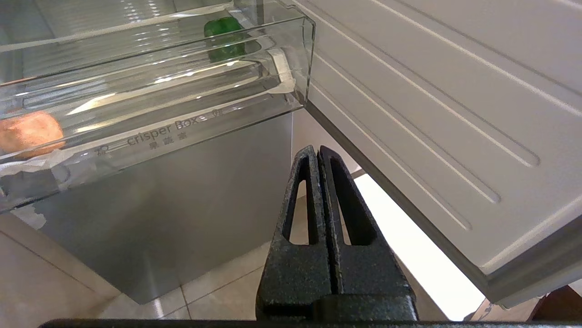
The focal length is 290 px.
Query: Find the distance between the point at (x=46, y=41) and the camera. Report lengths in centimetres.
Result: 52.3 centimetres
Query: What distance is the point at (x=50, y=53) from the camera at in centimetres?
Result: 52.0 centimetres
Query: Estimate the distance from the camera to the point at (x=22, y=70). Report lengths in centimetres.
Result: 50.0 centimetres
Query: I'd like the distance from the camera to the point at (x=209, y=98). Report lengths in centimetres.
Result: 44.1 centimetres
